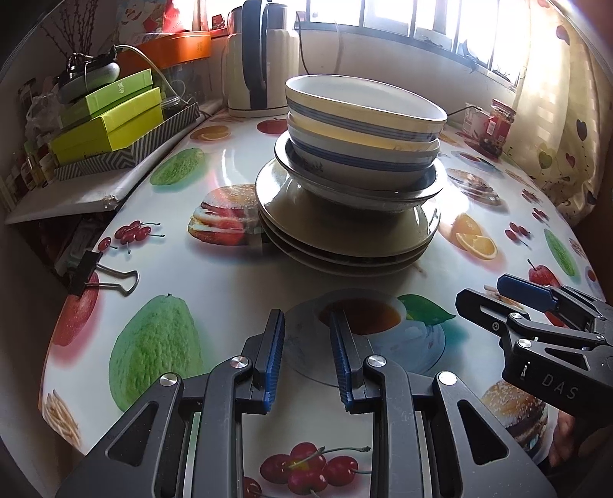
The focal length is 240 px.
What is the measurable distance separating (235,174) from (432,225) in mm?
204

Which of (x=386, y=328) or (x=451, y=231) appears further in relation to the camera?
(x=451, y=231)

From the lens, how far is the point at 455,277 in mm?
163

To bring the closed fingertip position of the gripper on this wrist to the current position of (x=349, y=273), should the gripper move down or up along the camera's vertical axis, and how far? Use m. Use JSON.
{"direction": "up", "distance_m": 0.024}

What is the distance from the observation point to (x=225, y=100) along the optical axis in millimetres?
513

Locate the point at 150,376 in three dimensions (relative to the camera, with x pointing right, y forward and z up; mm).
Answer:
(-96, 109, -75)

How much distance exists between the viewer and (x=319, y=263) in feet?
0.49

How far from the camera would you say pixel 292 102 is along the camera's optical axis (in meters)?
0.12

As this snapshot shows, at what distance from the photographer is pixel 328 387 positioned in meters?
0.12

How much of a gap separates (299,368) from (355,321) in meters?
0.04

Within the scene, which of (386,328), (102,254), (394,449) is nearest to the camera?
(394,449)

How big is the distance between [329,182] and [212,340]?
0.12 m

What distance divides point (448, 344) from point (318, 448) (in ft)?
0.34

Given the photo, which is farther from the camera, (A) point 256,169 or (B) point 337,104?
(A) point 256,169

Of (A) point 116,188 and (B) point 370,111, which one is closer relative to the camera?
(B) point 370,111

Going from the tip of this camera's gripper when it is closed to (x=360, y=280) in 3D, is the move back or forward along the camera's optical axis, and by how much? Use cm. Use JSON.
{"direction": "forward", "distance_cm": 3.0}

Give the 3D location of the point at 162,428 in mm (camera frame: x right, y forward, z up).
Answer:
(-40, 43, -48)

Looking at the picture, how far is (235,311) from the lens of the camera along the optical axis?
0.14m

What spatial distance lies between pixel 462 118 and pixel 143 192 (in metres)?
0.83

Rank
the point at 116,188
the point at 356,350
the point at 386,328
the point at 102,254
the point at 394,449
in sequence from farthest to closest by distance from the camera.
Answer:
1. the point at 116,188
2. the point at 102,254
3. the point at 386,328
4. the point at 356,350
5. the point at 394,449

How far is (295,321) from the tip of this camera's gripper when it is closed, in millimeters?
13

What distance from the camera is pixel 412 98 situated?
0.479 ft

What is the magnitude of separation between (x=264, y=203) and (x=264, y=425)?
0.14 meters

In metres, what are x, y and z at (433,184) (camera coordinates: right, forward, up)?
(0.086, 0.136, 0.048)

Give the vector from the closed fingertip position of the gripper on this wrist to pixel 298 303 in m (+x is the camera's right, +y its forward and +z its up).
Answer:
(-0.004, 0.018, 0.005)

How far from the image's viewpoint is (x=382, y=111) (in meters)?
0.09

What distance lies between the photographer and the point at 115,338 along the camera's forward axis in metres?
0.12
